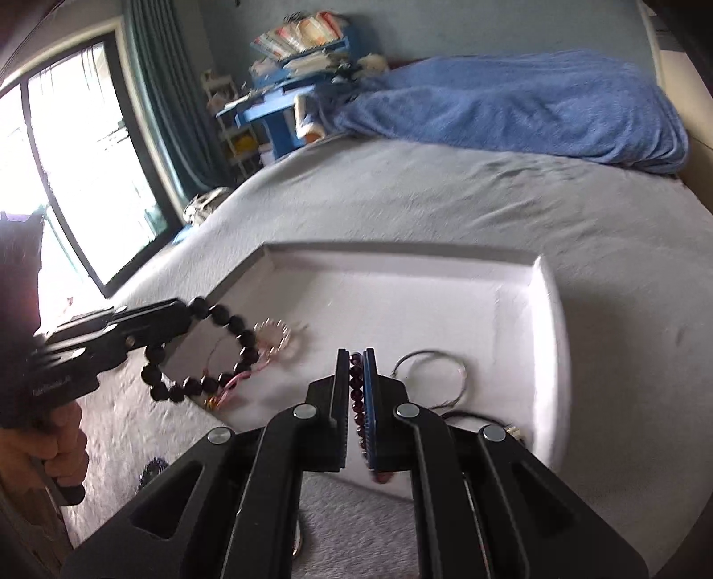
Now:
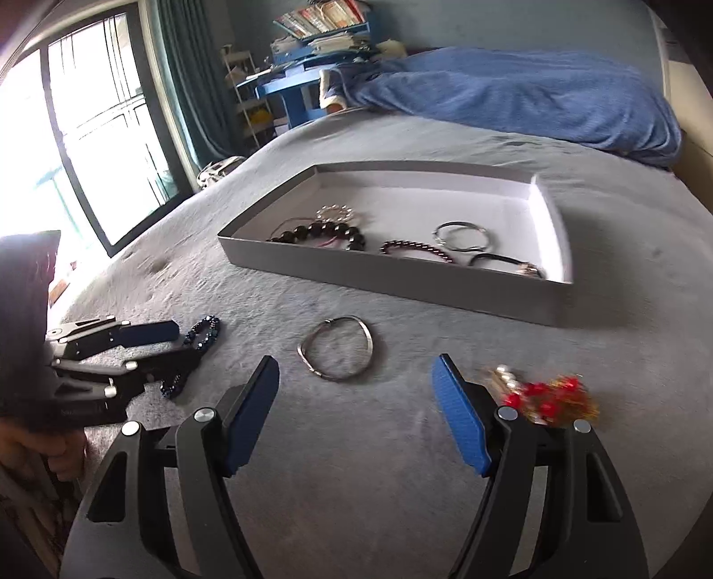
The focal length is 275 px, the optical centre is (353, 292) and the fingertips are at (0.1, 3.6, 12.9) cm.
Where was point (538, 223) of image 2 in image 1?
[537, 334]
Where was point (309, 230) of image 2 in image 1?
[238, 366]
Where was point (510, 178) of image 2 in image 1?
[507, 259]
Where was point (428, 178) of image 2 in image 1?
[397, 263]
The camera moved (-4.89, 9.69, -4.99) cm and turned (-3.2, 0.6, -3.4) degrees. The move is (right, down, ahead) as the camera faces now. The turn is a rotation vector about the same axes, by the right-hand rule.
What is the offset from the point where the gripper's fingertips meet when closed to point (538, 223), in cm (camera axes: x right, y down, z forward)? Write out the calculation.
In image 1: (537, 334)
Lens distortion: too large to triangulate
Depth ≈ 21.4 cm
Right of the camera ≈ 17.9 cm
Down from the camera ≈ -6.6 cm
From the fingertips = (right, down, depth) - fingertips = (17.9, -6.6, 21.4) - (0.1, 3.6, 12.9) = (17.8, -10.2, 8.5) cm
Is that point where the fingertips would close? no
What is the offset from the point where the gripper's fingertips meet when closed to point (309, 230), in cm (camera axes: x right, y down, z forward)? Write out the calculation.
In image 1: (238, 366)
Lens distortion: small
Without the rotation = (238, 366) rotated by (3.2, -0.6, 3.4) degrees = (232, 343)
Shift in y = 343 - 230 = 113 px
Pixels from centre = 343 - 292 = 51 px
Depth = (focal length * move down - pixels from centre * move ahead) / shift = (275 * 9.69 - 51 * (-4.99)) / 113 = (2664.75 - (-254.49)) / 113 = 2919.24 / 113 = 25.8 cm
Right of the camera = (x - centre x) * depth / focal length = (309 - 353) * 25.8 / 275 = -4.1 cm
Down from the camera = (y - centre y) * depth / focal length = (230 - 292) * 25.8 / 275 = -5.8 cm
From the fingertips = (right, down, depth) - fingertips = (-4.1, -5.8, 25.8) - (0.1, 3.6, 12.9) = (-4.2, -9.4, 12.9) cm
Is that point where the fingertips would close? no
